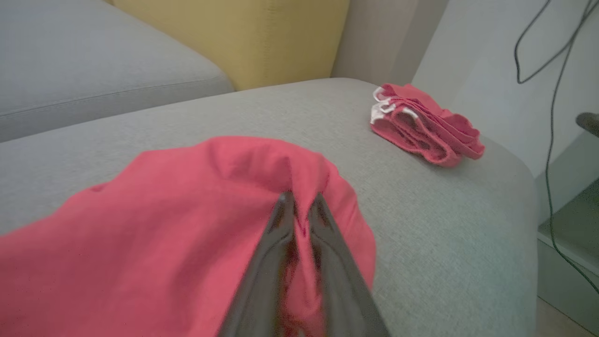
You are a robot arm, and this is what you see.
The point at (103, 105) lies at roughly 37.8 centimeters from the camera.
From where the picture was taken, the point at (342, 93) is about 45.7 centimeters away.
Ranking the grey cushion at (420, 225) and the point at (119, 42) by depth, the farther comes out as the point at (119, 42).
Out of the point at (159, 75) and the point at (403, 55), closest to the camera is the point at (159, 75).
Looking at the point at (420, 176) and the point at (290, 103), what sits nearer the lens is the point at (420, 176).
